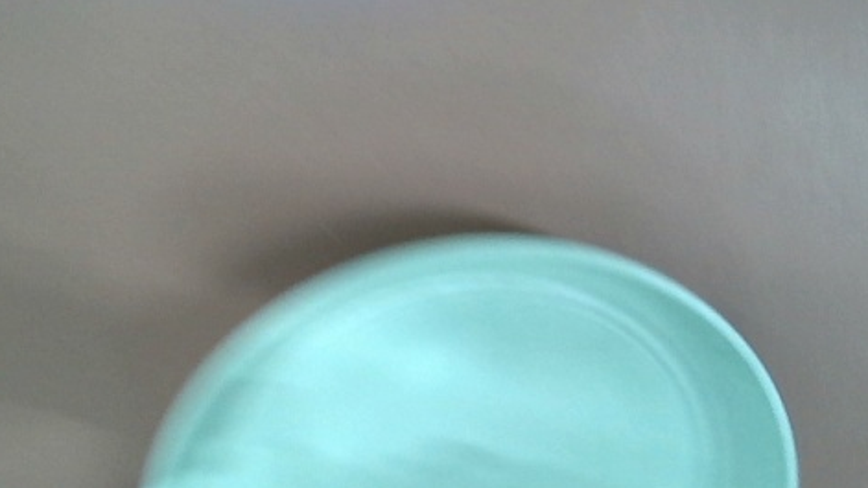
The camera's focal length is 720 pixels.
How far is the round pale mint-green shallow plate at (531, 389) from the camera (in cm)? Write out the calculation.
Real size ~ 18.3 cm
Edge pixels: (169, 414), (795, 471)
Apparent size = sqrt((795 - 169)**2 + (471 - 414)**2) = 629 px
Distance = focal length * real size / apparent size = 720 * 18.3 / 629 = 20.9 cm
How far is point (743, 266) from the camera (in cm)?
21.9
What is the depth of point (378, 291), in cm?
19.7
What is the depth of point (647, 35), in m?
0.192
